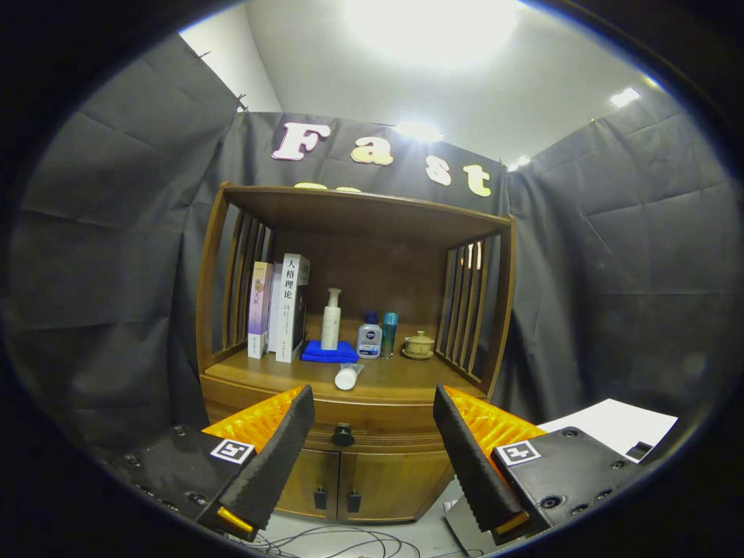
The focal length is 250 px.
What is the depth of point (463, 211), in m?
0.421
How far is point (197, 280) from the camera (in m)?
0.786
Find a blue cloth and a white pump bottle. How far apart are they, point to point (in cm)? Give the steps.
Blue cloth: at (342, 355), depth ≈ 56.2 cm
White pump bottle: at (332, 312), depth ≈ 60.9 cm
Gap across the image ≈ 11.3 cm
Depth gap = 60.9 - 56.2 = 4.7 cm
Straight-line distance = sqrt(gap across the image^2 + depth gap^2) = sqrt(11.3^2 + 4.7^2) = 12.2 cm
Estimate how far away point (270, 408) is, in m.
0.108
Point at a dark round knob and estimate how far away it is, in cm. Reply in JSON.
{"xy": [342, 439], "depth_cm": 31.3}
